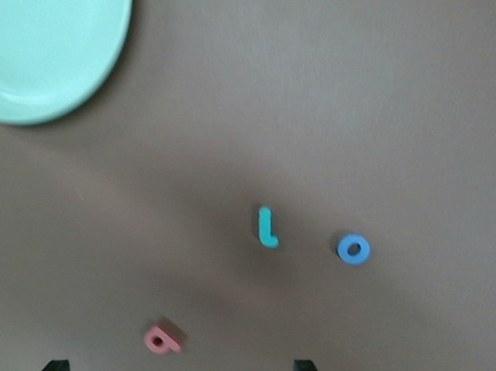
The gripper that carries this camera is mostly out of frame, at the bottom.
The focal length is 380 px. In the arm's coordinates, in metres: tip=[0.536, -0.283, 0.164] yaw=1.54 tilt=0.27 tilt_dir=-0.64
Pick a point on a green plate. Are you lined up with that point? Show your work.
Green plate: at (9, 45)
Spot straight below the gripper: (225, 238)
Offset right in the picture ≈ -0.176 m
Offset up in the picture ≈ 0.160 m
Picture right, in the arm's axes = (cos(yaw), sin(yaw)) = (cos(1.54), sin(1.54)) = (0.031, 1.000)
Picture up, in the arm's axes = (-sin(yaw), cos(yaw)) = (-1.000, 0.031)
Move = offset right · picture right + offset up · picture up = -0.176 · (0.031, 1.000) + 0.160 · (-1.000, 0.031) = (-0.165, -0.171) m
New position = tip + move = (0.536, -0.283) + (-0.165, -0.171) = (0.371, -0.454) m
Length of the move = √((-0.165)² + (-0.171)²) = 0.238 m
Lined up (within 0.02 m)? 0.238 ≥ 0.02, so no
